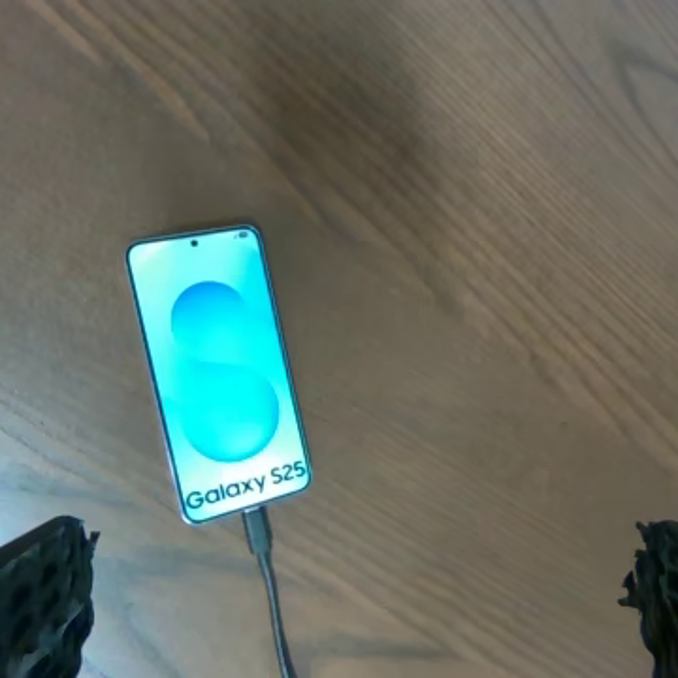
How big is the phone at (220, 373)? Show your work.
Physical span ≈ 14.4 cm
Opposite edges: (189, 234), (250, 508)
Span in the image = √((250 − 189)² + (508 − 234)²) = 281 px
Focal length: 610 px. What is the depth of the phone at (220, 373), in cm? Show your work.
Depth = focal length × physical span / span in the image = 610 × 14.4 / 281 = 31.3 cm
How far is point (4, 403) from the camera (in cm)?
28.1
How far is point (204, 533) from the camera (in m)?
0.316
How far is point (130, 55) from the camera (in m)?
0.310
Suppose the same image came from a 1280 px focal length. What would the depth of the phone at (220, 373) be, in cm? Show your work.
Depth = focal length × physical span / span in the image = 1280 × 14.4 / 281 = 65.6 cm
